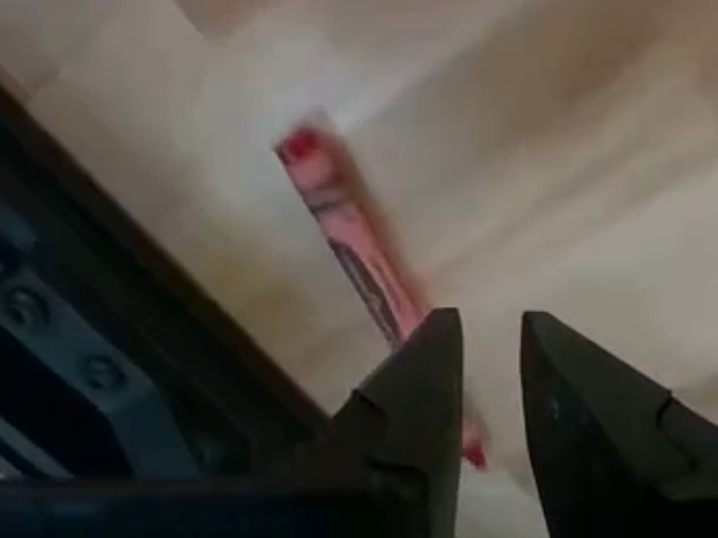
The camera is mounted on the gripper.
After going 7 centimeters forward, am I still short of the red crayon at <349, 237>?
no
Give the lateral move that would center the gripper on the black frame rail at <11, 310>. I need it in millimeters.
Should be 96 millimeters left.
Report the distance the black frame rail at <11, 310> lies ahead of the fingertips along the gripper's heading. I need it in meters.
About 0.026 meters along the axis.
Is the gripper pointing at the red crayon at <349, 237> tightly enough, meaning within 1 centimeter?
no
